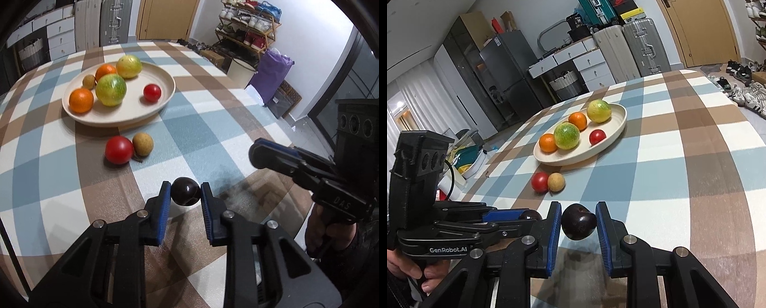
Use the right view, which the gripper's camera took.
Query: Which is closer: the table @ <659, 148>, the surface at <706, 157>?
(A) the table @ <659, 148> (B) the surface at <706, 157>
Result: (B) the surface at <706, 157>
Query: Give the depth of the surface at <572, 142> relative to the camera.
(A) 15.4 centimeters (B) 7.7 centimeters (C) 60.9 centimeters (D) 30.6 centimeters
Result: (D) 30.6 centimeters
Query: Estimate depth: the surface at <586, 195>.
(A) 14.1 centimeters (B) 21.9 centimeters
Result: (B) 21.9 centimeters
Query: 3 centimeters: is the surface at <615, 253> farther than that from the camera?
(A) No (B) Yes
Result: (B) Yes
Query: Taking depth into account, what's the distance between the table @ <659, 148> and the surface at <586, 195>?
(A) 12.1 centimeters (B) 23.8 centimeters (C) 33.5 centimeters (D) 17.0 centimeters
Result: (A) 12.1 centimeters
